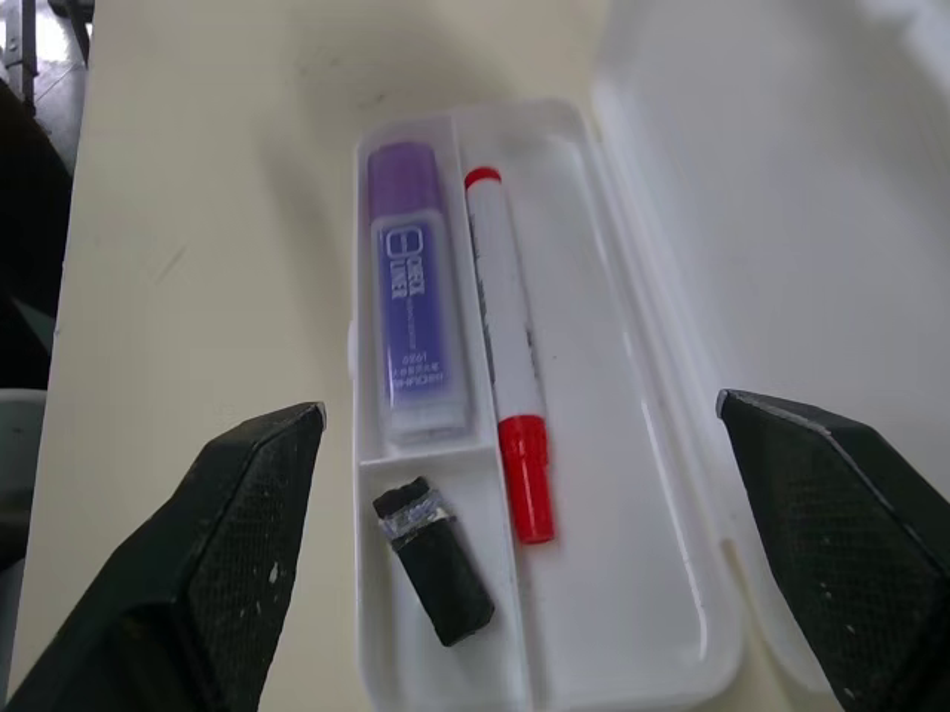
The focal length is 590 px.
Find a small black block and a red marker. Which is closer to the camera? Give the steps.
Small black block: pixel (437, 571), depth ≈ 14.6 cm
Red marker: pixel (506, 356), depth ≈ 18.4 cm
Comparison: 14.6 < 18.4
Closer to the camera: small black block
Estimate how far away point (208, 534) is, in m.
0.06
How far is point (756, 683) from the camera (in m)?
0.14
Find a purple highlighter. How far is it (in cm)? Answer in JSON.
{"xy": [413, 319], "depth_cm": 17.8}
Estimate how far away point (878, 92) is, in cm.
10.9
